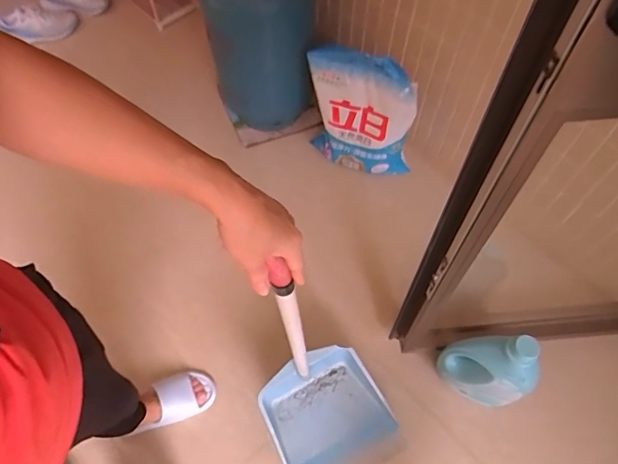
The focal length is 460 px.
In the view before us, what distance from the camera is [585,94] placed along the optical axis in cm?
41.6

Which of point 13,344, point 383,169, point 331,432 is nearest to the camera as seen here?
point 13,344

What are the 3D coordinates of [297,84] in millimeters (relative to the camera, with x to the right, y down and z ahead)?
(-34, -435, 1370)

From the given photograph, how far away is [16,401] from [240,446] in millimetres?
875

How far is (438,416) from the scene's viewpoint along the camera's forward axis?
43.35 inches

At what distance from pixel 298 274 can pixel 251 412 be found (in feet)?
2.537

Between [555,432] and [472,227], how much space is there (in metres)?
0.780

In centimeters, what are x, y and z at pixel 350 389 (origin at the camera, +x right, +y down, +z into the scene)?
(9.4, 35.9, 106.0)

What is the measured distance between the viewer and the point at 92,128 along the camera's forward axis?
361 mm

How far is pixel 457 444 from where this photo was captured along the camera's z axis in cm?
107.2

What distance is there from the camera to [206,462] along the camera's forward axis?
3.528 feet

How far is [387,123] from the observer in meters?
1.285

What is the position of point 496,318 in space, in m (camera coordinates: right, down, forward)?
(0.464, 0.214, 1.150)

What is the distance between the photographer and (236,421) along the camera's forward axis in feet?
3.694

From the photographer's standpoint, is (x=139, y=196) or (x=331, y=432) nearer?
(x=331, y=432)

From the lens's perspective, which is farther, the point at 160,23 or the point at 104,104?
the point at 160,23

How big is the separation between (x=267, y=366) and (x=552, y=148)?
865 mm

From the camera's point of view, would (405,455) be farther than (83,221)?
No

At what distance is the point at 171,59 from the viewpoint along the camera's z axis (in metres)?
2.019

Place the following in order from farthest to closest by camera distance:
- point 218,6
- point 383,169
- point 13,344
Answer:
point 383,169
point 218,6
point 13,344

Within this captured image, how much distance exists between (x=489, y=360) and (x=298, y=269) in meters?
0.648

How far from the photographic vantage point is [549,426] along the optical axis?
1128mm

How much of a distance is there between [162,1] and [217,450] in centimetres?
175.5
